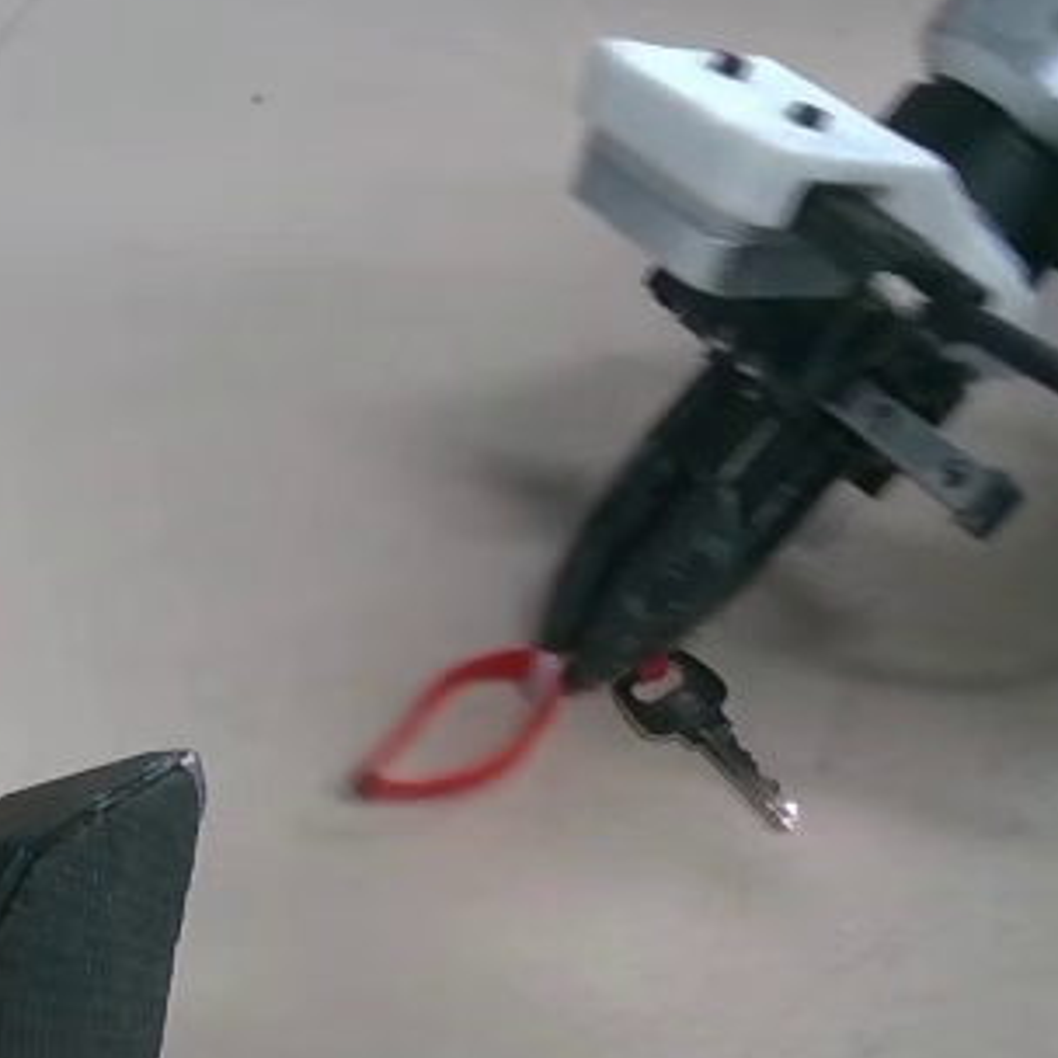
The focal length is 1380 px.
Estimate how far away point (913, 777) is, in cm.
29.4
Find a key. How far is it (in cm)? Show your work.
Pixel: (683, 708)
Opposite edges: (665, 690), (796, 820)
Span in the image = sqrt((796 - 665)**2 + (820 - 690)**2) = 185 px
Physical span ~ 3.9 cm
Distance = focal length * physical span / span in the image = 1380 * 3.9 / 185 = 29.1 cm
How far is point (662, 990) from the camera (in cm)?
26.8
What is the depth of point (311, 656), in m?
0.317
